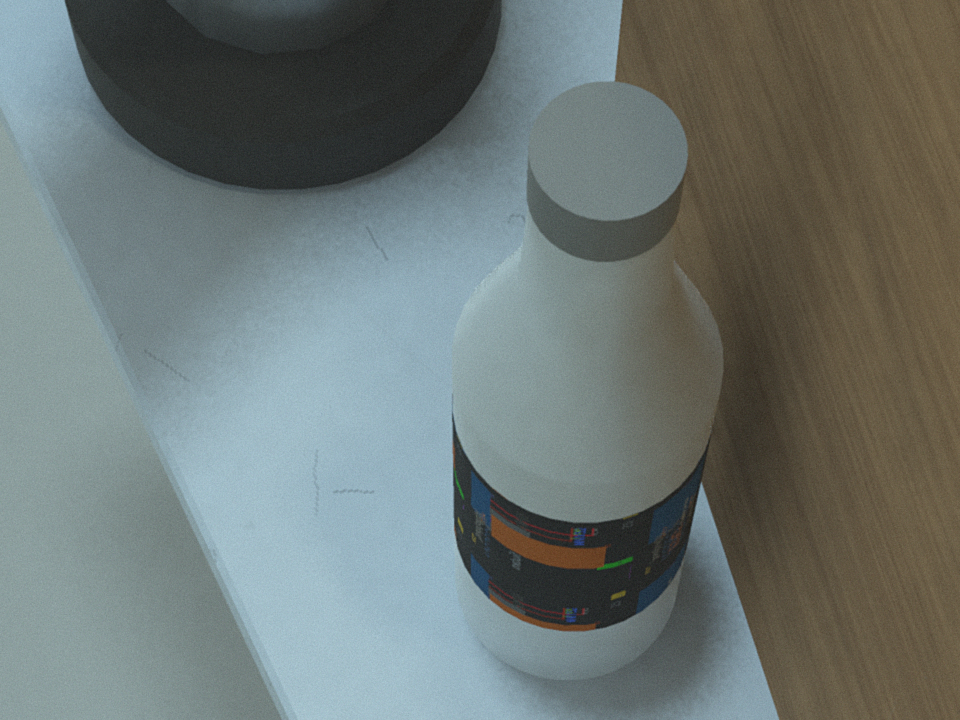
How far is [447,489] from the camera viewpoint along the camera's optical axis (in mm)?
706

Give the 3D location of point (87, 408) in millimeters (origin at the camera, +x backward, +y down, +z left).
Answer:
(-1529, 29, 231)

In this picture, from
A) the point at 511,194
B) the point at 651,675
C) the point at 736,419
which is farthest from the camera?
the point at 511,194

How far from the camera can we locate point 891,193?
463mm

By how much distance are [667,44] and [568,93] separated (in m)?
0.131

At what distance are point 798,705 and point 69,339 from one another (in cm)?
95.9

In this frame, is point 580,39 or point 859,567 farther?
point 580,39

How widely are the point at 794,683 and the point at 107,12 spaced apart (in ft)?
0.880

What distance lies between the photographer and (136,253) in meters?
0.736

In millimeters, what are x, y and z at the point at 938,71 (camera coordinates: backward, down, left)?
(-420, -47, -74)

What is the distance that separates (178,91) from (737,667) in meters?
0.220

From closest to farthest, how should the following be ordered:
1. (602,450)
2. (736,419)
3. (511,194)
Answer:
(602,450)
(736,419)
(511,194)

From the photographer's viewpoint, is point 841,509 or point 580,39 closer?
point 841,509

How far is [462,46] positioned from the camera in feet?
2.386

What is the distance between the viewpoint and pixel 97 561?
148.8 cm

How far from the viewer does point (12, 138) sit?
0.768m

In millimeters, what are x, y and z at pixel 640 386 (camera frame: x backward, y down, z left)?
(-540, 6, -33)

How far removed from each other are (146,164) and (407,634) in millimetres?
162

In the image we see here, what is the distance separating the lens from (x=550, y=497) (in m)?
0.569

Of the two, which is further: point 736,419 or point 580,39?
point 580,39

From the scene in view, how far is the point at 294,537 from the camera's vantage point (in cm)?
70.0

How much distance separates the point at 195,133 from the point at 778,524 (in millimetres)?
206

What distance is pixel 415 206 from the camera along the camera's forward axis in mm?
743
